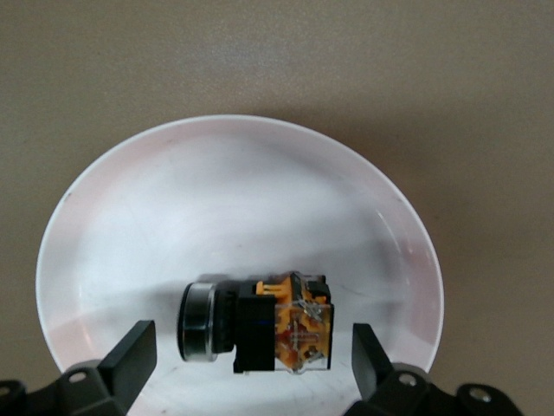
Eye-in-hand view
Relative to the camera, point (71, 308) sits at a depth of 6.5 in.
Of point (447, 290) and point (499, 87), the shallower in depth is point (499, 87).
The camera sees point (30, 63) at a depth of 5.6 in.
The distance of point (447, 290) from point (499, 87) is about 3.8 in.
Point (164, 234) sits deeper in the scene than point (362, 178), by 0.8 in.
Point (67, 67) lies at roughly 5.6 in from the camera.
